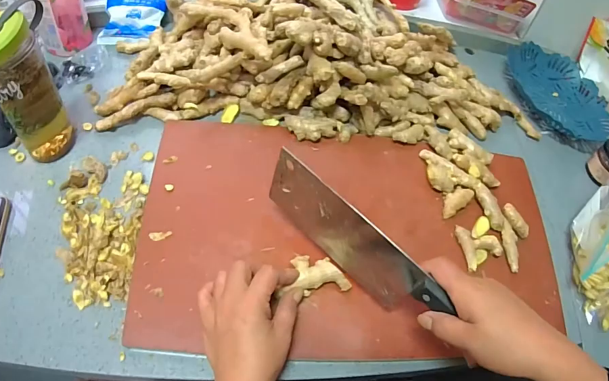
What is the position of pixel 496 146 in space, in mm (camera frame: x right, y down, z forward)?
(313, -76, 626)

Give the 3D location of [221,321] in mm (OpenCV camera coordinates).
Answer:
(-77, 120, 365)

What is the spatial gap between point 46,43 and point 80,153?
275 mm

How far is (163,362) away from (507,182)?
511 mm

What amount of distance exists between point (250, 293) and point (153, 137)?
0.285 m

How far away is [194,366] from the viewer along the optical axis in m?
0.384

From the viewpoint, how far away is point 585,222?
0.491 meters

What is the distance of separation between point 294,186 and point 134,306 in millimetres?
208

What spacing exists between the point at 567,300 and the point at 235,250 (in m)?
0.451

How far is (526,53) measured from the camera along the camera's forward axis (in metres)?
0.741

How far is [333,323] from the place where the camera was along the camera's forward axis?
0.414 meters

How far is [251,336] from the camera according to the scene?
34.8cm

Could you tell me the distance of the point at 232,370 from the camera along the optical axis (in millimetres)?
344

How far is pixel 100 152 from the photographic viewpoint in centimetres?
50.7

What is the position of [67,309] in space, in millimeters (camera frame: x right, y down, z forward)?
(-266, 128, 396)

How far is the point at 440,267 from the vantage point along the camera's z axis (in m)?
0.333

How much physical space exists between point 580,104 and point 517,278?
49.0 centimetres

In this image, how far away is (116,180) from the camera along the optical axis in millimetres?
488
